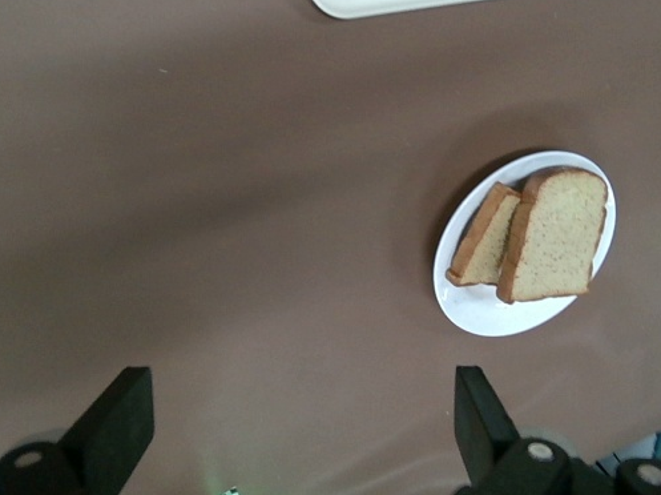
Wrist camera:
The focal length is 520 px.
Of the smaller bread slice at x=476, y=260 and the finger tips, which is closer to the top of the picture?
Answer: The smaller bread slice at x=476, y=260 is closer to the top edge than the finger tips.
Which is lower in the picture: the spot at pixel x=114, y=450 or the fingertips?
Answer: The spot at pixel x=114, y=450 is lower in the picture.
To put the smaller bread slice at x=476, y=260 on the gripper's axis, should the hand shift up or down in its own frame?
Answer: For pointing at the smaller bread slice at x=476, y=260, the required vertical shift in the tool frame is down.
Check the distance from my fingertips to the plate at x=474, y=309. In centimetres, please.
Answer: The gap is 44.6 centimeters.
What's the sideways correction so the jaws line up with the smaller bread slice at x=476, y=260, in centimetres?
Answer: Roughly 14.8 centimeters to the right for the smaller bread slice at x=476, y=260.
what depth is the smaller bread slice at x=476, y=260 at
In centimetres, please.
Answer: 51.6 centimeters, roughly.
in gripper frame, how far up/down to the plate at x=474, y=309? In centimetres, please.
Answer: The TCP, moving up or down in the gripper's frame to center on the plate at x=474, y=309, needs to go 11.4 centimeters down.
